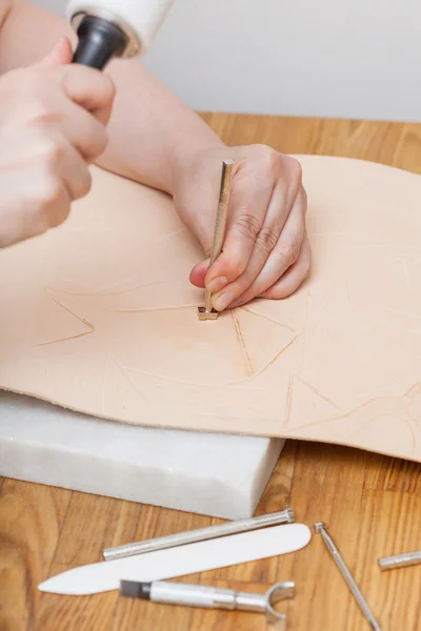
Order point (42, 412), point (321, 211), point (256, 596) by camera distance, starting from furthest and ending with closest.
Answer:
point (321, 211)
point (42, 412)
point (256, 596)

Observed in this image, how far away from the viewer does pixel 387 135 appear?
1.35 metres

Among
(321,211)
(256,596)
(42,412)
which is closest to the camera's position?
(256,596)

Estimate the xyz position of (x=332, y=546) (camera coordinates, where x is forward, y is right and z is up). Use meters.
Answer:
(0.79, 0.11, -0.20)

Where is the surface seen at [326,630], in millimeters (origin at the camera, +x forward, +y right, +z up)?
(737, 96, -259)

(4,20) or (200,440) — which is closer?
(200,440)

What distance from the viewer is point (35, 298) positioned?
3.31 ft

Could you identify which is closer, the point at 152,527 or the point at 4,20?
the point at 152,527

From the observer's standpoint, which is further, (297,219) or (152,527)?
(297,219)

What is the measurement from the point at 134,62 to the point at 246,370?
1.71 ft

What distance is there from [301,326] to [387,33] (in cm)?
98

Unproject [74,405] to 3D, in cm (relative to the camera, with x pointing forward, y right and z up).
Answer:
(88, -13, -9)

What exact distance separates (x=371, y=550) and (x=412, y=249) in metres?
0.41

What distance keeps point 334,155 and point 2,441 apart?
679 mm

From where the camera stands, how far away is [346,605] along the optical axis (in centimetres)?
76

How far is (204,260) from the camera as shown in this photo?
1.05m

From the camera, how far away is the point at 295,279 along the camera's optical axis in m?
1.01

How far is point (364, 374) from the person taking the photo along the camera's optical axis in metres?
0.91

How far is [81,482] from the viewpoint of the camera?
2.87ft

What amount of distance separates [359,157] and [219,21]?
63cm

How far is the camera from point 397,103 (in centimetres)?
182

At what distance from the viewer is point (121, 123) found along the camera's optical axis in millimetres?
1180

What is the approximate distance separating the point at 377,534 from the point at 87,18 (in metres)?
0.51
